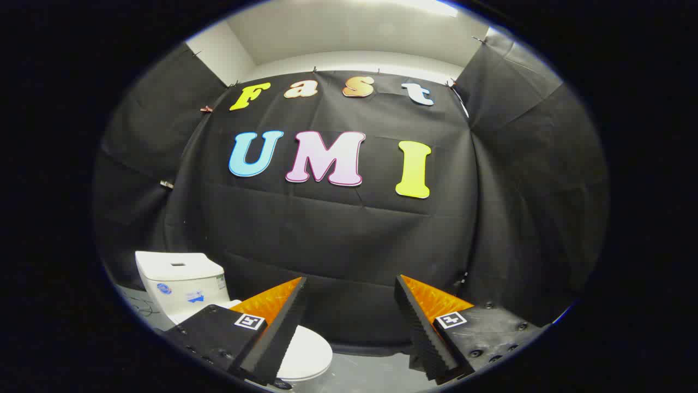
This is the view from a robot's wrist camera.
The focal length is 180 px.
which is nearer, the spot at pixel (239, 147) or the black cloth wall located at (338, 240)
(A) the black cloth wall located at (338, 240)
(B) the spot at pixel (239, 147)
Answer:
(A) the black cloth wall located at (338, 240)
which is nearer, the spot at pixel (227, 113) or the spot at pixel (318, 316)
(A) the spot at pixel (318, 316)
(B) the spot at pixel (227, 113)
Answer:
(A) the spot at pixel (318, 316)
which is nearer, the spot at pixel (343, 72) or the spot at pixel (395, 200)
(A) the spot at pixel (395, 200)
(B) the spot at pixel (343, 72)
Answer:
(A) the spot at pixel (395, 200)
